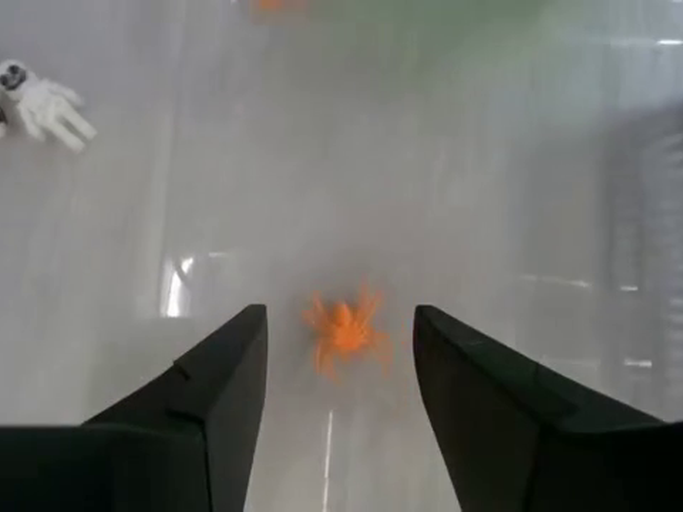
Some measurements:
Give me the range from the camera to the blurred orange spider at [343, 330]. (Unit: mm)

It's roughly 160 mm from the lens.

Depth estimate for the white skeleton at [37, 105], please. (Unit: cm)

Depth: 14.0 cm.

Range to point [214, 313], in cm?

Roughly 15.3 cm.

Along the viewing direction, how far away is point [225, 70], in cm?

16.1 cm.

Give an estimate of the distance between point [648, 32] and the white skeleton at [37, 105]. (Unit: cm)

Somewhere around 22.6 cm.

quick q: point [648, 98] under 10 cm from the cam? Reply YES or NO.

NO.

